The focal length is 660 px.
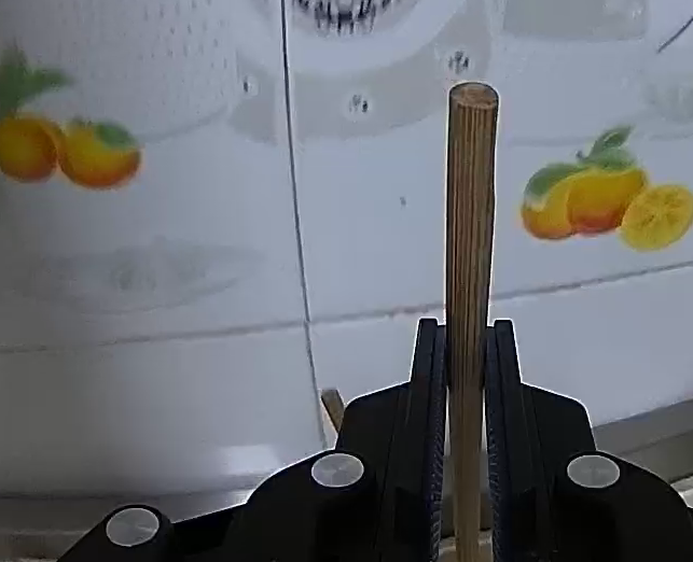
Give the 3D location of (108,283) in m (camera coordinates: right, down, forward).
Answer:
(-0.100, 0.004, 0.266)

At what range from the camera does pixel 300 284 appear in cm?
27.8

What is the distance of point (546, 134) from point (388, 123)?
0.066 m

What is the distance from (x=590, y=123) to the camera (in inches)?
10.00

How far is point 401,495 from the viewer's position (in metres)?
0.081

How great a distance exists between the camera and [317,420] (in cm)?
32.3

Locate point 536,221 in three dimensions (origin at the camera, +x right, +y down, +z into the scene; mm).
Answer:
(81, -25, 277)

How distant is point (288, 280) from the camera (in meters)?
0.276

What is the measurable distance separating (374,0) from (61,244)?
15.6 cm

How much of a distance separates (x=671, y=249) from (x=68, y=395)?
11.85 inches

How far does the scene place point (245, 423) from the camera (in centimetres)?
31.8

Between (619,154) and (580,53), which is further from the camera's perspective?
(619,154)

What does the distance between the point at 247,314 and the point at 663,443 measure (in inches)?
9.65

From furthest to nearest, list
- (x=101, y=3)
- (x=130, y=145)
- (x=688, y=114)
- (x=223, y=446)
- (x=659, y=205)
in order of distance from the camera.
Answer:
(x=223, y=446) > (x=659, y=205) > (x=688, y=114) > (x=130, y=145) > (x=101, y=3)

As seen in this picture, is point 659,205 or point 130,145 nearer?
point 130,145

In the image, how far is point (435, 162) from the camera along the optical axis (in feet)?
0.837

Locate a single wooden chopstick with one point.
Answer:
(469, 230)

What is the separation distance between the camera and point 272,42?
22.1cm
